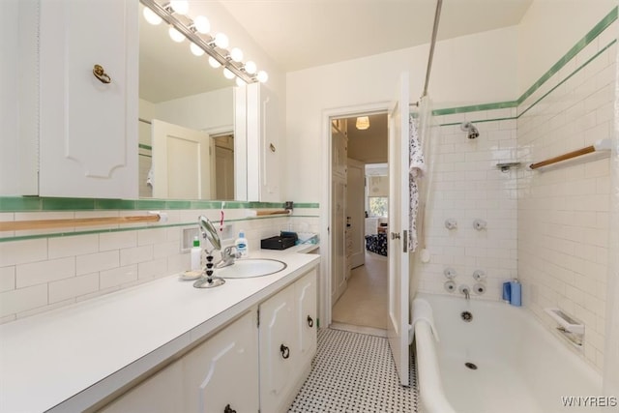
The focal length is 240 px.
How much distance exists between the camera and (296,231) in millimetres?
2348

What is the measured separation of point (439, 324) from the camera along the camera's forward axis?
6.00ft

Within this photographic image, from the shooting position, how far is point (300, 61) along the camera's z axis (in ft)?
7.28

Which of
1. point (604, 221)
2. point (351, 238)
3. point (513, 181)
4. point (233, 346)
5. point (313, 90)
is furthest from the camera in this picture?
point (351, 238)

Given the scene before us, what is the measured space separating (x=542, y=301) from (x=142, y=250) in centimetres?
224

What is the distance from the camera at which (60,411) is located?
414mm

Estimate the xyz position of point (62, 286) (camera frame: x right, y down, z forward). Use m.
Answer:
(-0.82, 0.27, 0.80)

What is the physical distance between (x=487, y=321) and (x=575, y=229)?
90 cm

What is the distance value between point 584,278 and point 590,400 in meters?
0.51

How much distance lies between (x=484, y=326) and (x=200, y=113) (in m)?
2.43

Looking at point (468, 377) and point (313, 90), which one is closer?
point (468, 377)

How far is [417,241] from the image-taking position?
1792mm

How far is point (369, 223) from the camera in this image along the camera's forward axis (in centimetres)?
679

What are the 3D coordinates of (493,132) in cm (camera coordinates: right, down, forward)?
(141, -56, 184)

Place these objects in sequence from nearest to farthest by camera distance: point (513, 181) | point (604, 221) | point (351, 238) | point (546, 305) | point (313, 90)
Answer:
point (604, 221), point (546, 305), point (513, 181), point (313, 90), point (351, 238)

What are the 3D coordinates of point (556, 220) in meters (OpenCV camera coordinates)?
(1.39, 0.08, 1.35)

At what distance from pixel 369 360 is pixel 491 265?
3.85 ft

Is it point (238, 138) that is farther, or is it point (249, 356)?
point (238, 138)

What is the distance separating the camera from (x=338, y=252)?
3.00 meters

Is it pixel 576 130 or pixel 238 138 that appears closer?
pixel 576 130

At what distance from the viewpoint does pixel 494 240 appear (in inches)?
72.4

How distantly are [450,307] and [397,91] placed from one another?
1648 millimetres

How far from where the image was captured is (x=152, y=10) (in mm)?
1156
